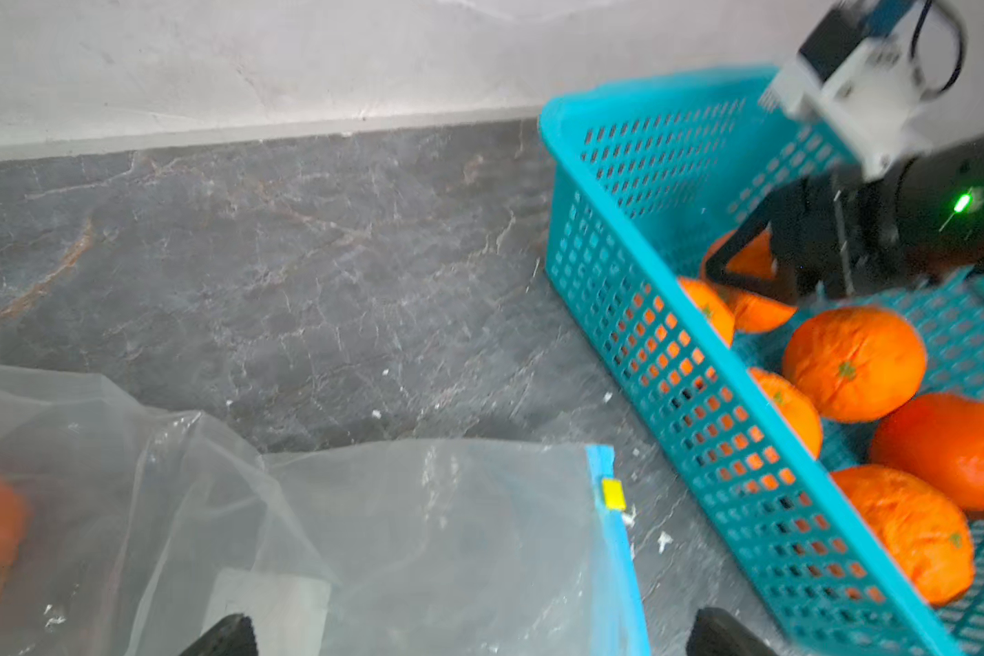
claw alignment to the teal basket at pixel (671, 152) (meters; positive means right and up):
(0.146, 0.075)
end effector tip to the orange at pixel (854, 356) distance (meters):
0.311
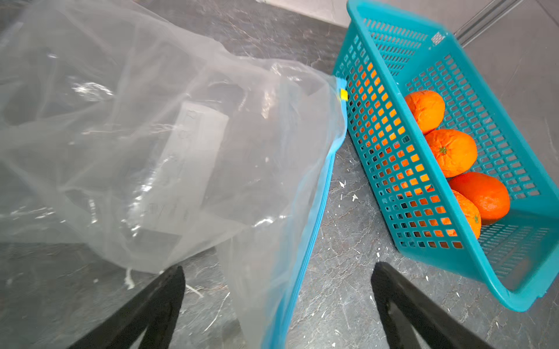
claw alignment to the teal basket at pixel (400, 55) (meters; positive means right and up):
(0.222, 0.097)
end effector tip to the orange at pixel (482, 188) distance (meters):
0.341
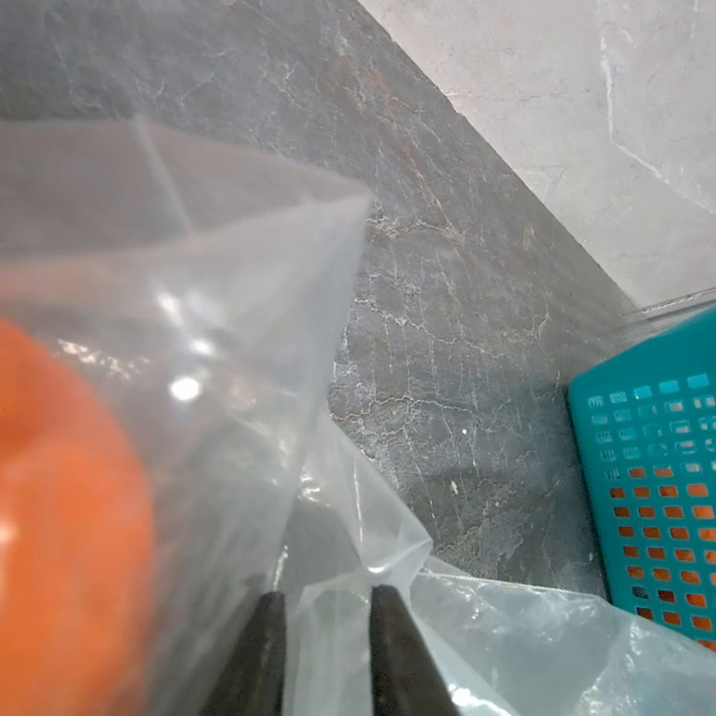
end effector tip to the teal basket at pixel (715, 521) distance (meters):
0.234
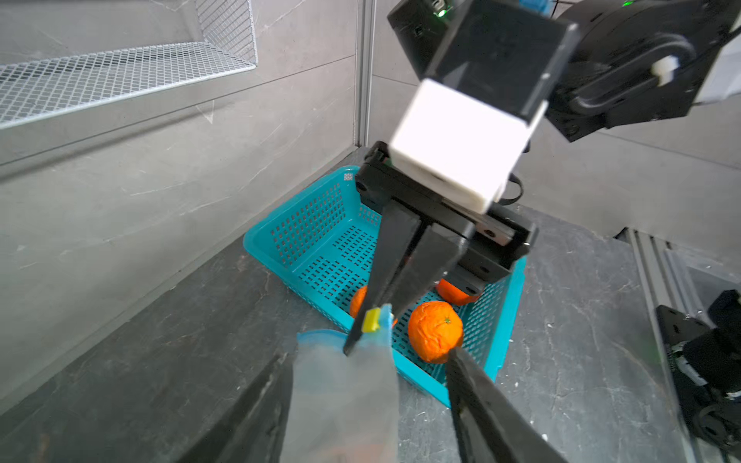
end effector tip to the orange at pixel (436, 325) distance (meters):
0.258
